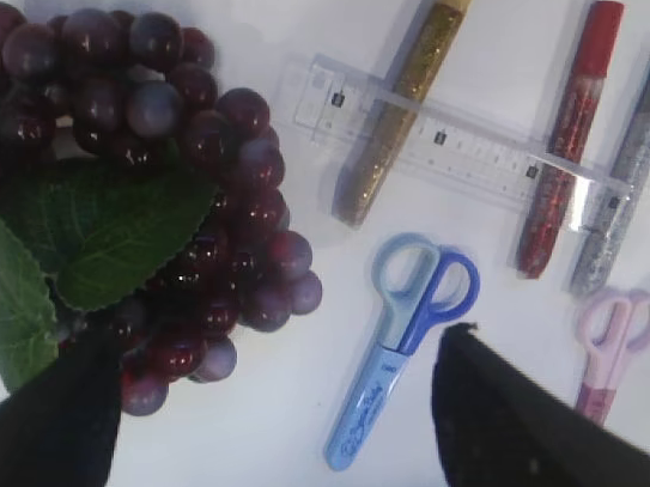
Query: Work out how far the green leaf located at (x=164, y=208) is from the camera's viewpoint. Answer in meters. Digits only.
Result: 0.185
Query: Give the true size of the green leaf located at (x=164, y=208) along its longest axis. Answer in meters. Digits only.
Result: 0.052
